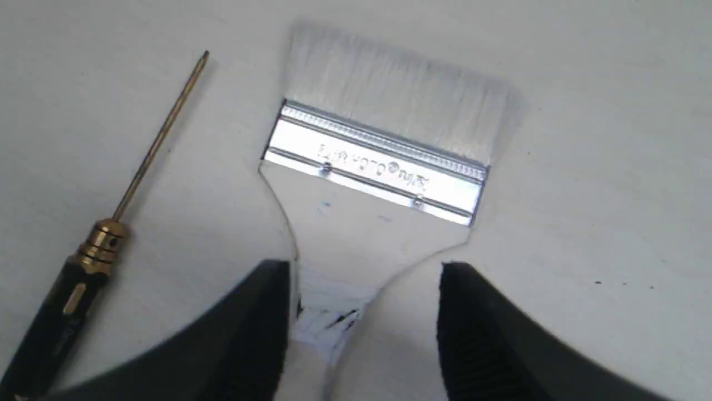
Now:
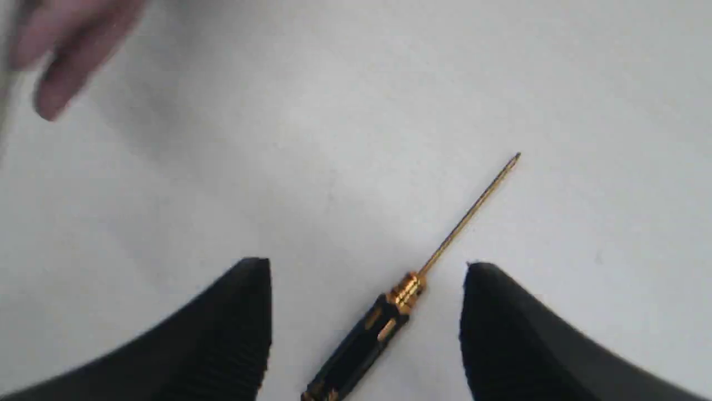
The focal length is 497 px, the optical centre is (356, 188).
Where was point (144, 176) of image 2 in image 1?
out of view
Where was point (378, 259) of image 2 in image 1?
[62, 219]
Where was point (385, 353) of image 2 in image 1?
[92, 324]
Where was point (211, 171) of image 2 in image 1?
out of view
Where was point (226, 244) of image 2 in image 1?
out of view
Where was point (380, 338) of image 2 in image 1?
[68, 313]
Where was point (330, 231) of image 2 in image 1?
out of view
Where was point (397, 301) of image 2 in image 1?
[86, 259]
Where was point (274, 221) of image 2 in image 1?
out of view
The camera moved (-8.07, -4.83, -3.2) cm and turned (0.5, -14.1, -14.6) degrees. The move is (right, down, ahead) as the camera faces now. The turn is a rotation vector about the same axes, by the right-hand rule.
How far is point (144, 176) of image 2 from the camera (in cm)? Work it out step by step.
Match in image 1: out of view, so can't triangulate
Estimated depth ≈ 30.0 cm
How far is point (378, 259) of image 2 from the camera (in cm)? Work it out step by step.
Match in image 1: (62, 219)
Lens distortion: small
Corrected for the turn = (62, 219) rotated by (-0.5, 14.1, 14.6) degrees = (209, 167)
Parallax in x = 209 − 378 = -169 px
Pixels from centre = 209 − 356 = -147 px
Depth = (focal length × move right − pixels from centre × move ahead) ÷ parallax = (497 × (-8.07) − (-147) × (-3.2)) ÷ (-169) = (-4010.79 − 470.4) ÷ (-169) = -4481.19 ÷ (-169) = 26.5 cm
